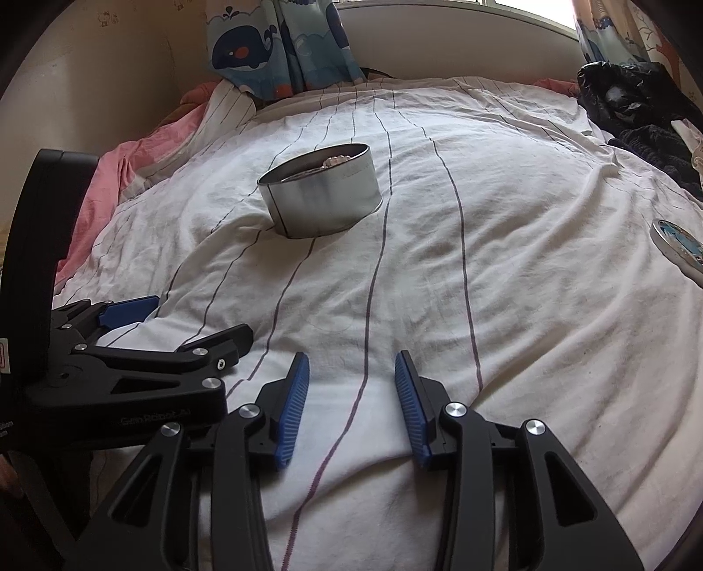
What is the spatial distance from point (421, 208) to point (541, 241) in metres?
0.090

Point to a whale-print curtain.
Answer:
(281,48)

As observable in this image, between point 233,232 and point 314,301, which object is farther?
point 233,232

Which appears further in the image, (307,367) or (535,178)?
(535,178)

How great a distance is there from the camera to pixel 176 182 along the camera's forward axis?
1.277 feet

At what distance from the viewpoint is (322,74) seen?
0.729 metres

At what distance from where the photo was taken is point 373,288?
149mm

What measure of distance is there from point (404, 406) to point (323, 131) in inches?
20.49

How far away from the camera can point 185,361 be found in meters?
0.092

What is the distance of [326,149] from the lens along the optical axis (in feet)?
0.785

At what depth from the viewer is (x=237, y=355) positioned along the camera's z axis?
12.5 cm

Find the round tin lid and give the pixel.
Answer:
[677, 246]

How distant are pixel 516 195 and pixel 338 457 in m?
0.212

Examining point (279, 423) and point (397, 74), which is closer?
point (279, 423)

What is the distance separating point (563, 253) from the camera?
0.424 feet

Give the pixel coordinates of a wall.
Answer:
[110, 79]

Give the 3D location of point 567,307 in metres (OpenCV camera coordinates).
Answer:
(0.108, 0.006, 0.104)

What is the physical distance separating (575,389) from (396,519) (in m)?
0.083

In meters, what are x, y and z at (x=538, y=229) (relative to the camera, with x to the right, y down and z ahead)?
(0.129, -0.045, 0.151)

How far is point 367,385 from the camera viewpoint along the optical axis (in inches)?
4.17
